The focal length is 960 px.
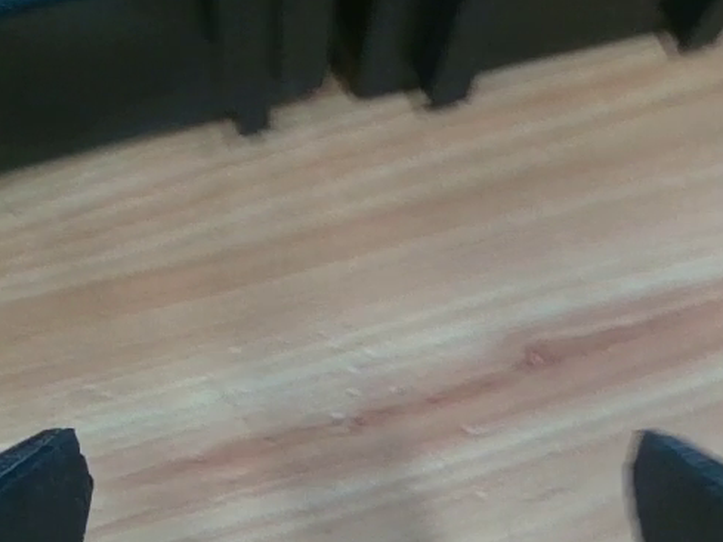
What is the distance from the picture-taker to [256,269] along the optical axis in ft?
0.88

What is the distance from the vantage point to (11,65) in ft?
0.70

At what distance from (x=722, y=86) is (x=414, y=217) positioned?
118 mm

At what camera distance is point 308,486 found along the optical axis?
245 millimetres

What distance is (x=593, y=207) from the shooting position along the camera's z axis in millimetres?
291

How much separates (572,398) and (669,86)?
115 mm

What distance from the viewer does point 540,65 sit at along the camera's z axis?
31.0 centimetres

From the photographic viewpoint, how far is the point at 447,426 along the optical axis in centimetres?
25.6

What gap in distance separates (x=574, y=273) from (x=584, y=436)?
0.161ft

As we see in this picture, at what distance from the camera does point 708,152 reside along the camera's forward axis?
1.003ft

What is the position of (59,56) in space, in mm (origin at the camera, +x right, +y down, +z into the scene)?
(-67, -48, 217)

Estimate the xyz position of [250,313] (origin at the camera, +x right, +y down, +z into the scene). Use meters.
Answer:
(-0.030, 0.012, 0.262)

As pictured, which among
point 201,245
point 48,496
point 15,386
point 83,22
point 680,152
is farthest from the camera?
point 680,152

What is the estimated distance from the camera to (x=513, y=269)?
279 mm

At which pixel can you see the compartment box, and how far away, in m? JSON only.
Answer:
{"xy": [74, 55], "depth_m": 0.220}

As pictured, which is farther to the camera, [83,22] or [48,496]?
[83,22]

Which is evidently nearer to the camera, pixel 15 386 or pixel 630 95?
pixel 15 386

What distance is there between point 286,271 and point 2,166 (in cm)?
8.1
